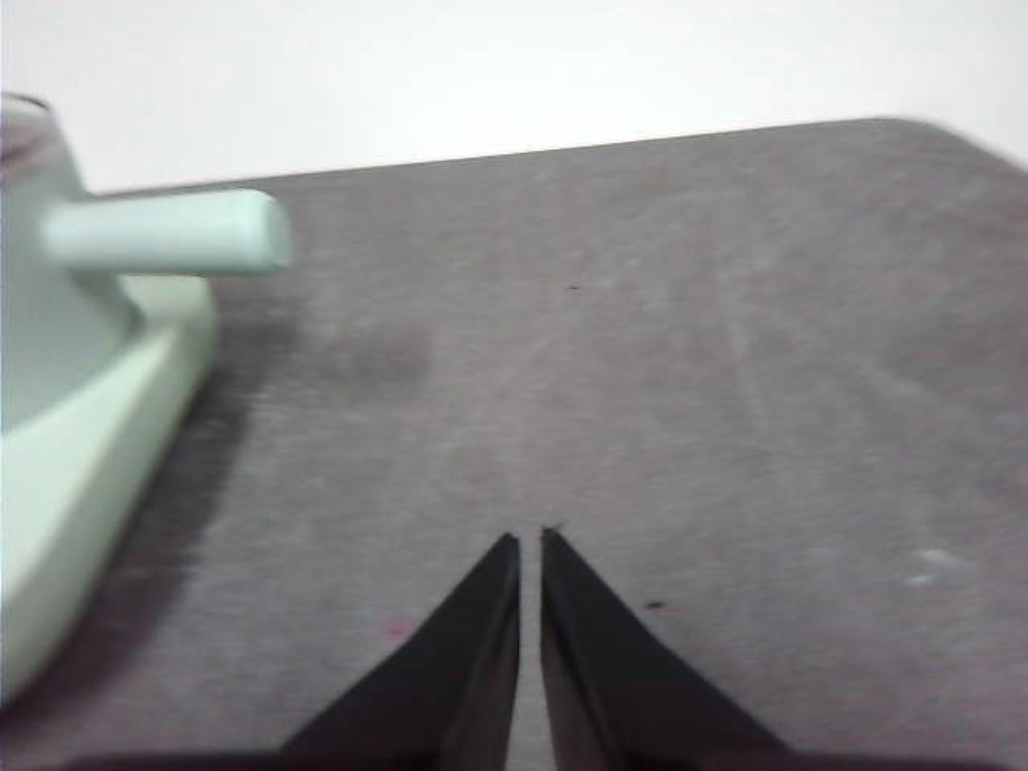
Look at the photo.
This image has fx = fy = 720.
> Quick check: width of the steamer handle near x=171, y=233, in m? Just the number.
0.028
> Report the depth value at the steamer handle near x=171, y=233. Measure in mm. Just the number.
259
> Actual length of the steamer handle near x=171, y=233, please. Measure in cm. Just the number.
8.8
